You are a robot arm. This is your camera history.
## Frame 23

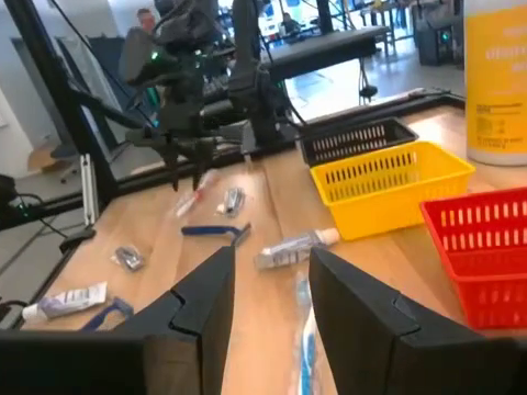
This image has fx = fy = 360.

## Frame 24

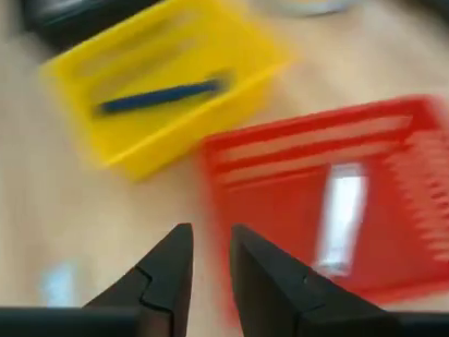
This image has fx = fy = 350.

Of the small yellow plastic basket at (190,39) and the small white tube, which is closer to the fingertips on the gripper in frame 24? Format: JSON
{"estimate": "small white tube"}

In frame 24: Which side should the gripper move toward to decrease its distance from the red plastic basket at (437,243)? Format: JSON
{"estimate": "right"}

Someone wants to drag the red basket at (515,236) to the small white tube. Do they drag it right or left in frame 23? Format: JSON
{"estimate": "left"}

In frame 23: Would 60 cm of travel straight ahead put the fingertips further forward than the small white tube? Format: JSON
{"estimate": true}

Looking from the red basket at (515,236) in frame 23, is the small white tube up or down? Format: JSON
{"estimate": "down"}

